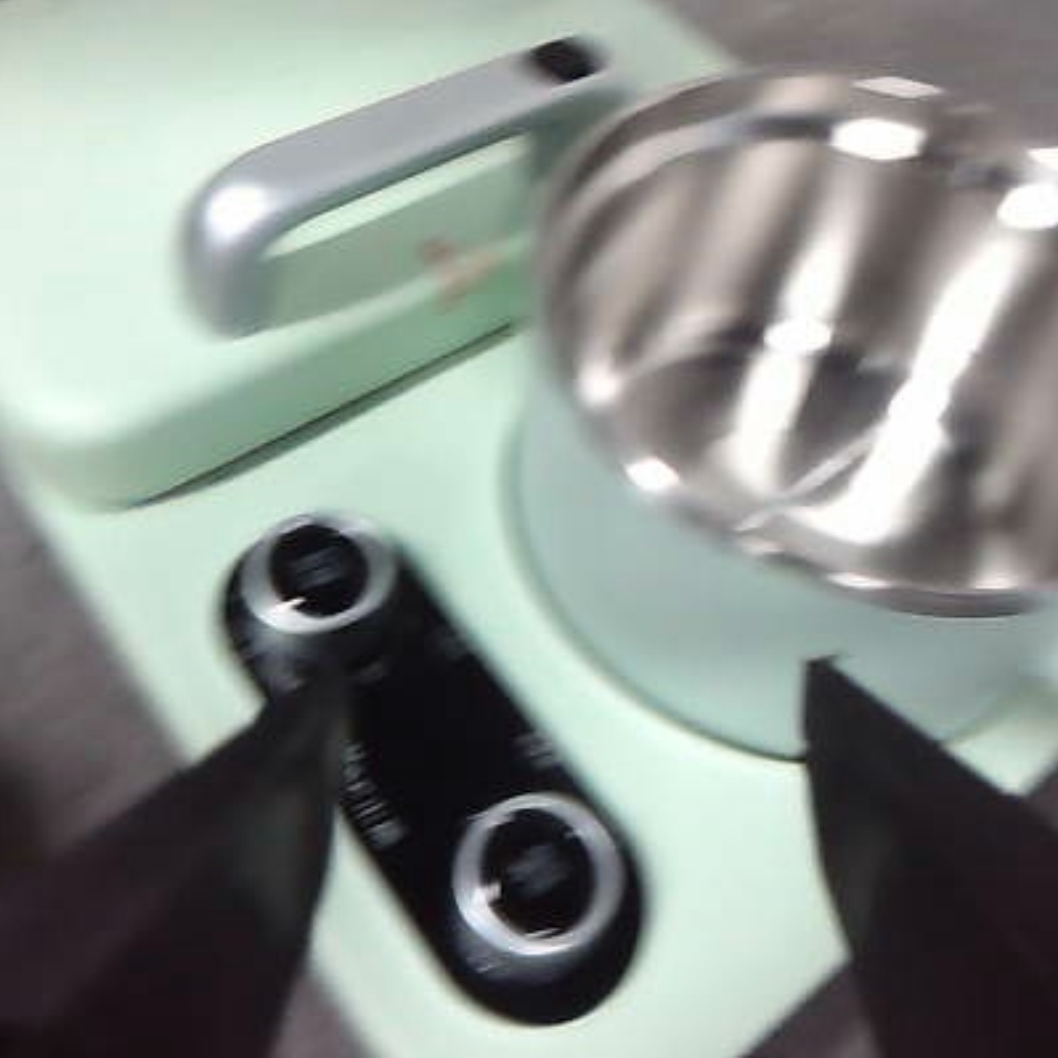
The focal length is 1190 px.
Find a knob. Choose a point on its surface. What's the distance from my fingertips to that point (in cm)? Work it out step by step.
Where the fingertips would meet: pixel (582, 704), depth ≈ 12.3 cm
Knob: pixel (536, 865), depth ≈ 24.9 cm
Forward = object depth - fingertip depth = 24.9 - 12.3 = 12.6 cm
Right of the fingertips ≈ -0.8 cm
Down from the fingertips ≈ 6.4 cm
Straight-line distance = √(forward² + right² + down²) = √(12.6² + (-0.8)² + 6.4²) = 14.2 cm
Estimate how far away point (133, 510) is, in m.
0.309
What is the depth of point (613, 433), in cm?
23.8
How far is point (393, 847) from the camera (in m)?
0.266
